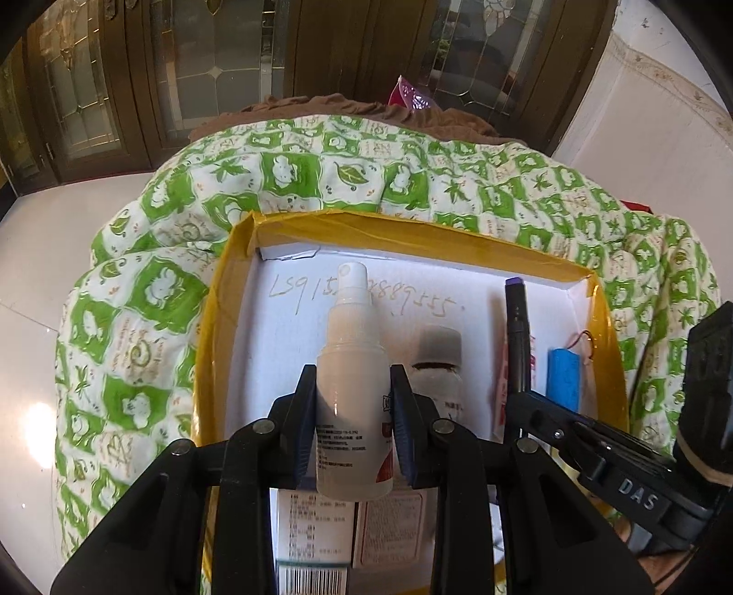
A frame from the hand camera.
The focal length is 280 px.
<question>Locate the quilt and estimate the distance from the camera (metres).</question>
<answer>(151, 293), 0.132 m</answer>
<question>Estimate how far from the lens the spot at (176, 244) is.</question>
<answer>Around 0.161 m.</answer>
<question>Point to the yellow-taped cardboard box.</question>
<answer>(412, 234)</answer>
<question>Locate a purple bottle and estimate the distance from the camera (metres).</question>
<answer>I can't see the purple bottle here.</answer>
